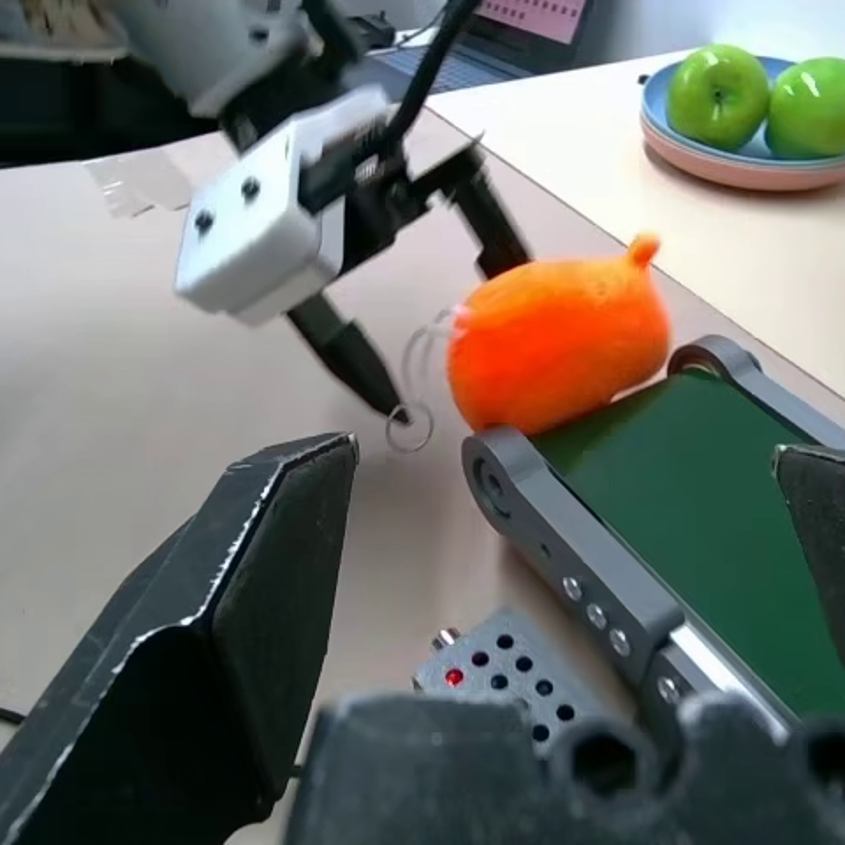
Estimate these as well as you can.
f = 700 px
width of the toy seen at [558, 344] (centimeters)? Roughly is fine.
6 cm
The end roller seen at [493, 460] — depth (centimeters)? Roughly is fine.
23 cm
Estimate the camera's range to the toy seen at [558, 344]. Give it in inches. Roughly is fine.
10 in
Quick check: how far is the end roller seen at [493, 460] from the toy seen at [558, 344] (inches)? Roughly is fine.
2 in
